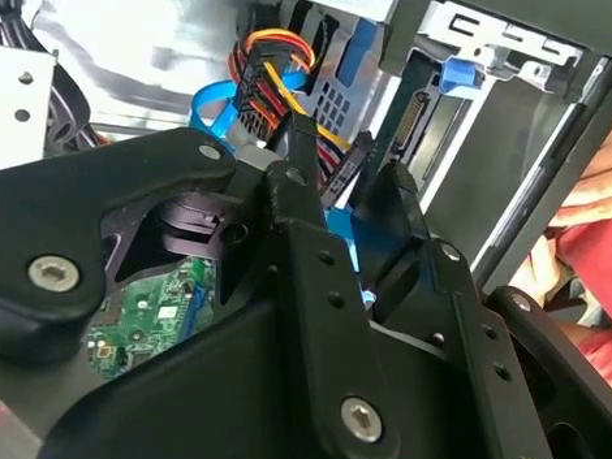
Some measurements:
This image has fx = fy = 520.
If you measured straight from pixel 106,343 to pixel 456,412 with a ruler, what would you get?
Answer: ~14.3 in.
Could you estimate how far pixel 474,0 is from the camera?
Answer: ~6.0 in.
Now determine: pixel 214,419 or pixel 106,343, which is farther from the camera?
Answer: Pixel 106,343.
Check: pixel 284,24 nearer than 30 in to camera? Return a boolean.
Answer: True
